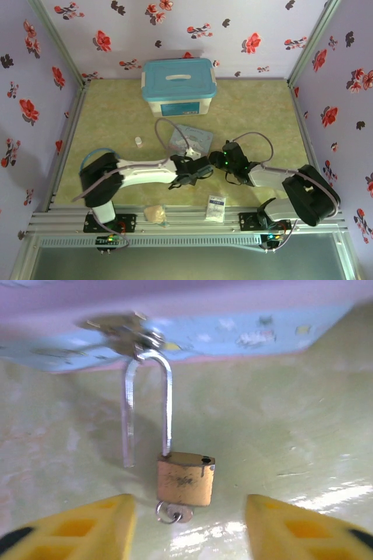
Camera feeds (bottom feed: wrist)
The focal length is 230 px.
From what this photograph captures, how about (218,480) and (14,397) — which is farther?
(14,397)

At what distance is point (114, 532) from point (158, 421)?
7.5 centimetres

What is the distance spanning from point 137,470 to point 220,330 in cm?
9.3

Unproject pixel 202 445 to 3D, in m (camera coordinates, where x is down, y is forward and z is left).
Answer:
(0.015, 0.133, -0.009)

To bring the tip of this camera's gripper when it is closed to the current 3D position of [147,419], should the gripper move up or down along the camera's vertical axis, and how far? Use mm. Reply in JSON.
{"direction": "up", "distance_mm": 30}

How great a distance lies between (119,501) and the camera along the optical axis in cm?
8.2

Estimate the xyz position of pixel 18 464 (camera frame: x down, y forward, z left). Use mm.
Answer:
(30, 153, 113)

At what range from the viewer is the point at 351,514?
0.392ft

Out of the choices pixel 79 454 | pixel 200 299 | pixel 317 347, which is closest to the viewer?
pixel 200 299

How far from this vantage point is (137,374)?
140mm

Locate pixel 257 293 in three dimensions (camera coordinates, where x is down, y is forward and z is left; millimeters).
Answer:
(-34, 62, -19)

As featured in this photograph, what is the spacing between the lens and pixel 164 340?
9.6 cm

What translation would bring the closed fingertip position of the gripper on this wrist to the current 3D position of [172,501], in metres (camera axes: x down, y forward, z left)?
(0.014, 0.028, 0.008)

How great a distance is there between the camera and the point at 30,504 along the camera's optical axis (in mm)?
151

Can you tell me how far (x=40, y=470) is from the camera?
0.492 feet

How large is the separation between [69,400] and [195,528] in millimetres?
112

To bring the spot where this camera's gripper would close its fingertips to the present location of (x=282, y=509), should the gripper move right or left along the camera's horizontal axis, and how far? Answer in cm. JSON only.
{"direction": "right", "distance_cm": 3.1}

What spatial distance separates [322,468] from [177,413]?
85 millimetres

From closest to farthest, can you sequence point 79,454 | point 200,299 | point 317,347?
point 200,299 → point 317,347 → point 79,454

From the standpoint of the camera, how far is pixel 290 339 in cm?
10.4

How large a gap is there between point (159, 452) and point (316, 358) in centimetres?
10.3

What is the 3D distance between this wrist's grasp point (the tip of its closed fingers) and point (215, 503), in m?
0.043

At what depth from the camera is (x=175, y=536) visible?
135 mm

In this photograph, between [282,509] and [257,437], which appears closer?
[282,509]

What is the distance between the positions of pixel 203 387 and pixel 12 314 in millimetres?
91

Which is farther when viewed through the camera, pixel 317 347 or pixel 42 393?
pixel 42 393

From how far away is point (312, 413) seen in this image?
0.124 metres
